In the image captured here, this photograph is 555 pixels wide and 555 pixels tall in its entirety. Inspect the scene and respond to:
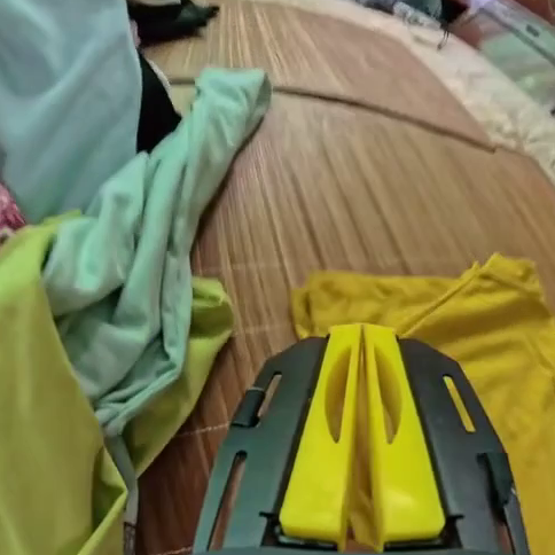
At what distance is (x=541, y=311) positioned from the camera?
30.2 centimetres

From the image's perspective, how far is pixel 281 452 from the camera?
0.232 ft

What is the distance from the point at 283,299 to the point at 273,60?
0.486 meters

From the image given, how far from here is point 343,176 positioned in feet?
1.265

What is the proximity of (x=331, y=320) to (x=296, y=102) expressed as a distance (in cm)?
37.2

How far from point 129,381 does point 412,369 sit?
0.487 ft

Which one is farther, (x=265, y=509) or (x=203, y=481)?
(x=203, y=481)

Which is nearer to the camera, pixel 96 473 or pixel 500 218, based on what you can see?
pixel 96 473

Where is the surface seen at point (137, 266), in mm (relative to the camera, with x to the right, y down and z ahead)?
(-86, -9, 192)

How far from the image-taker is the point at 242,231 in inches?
12.12

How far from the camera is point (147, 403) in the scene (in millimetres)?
164

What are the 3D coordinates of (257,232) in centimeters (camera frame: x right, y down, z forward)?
(-2.0, -4.3, 31.1)

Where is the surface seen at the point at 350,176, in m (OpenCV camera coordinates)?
(0.085, -0.128, 0.390)

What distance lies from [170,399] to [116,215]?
116 mm

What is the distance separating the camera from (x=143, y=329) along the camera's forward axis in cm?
17.9

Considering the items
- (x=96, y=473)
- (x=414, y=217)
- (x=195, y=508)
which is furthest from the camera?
(x=414, y=217)

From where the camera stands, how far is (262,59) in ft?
1.718

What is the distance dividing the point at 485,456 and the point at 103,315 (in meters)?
0.180

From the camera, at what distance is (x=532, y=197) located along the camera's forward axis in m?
0.527

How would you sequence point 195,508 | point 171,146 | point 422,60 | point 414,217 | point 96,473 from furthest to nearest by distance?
point 422,60
point 414,217
point 171,146
point 195,508
point 96,473

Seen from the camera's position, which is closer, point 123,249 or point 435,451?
point 435,451

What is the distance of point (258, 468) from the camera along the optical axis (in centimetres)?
6.8

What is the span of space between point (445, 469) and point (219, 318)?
194 mm
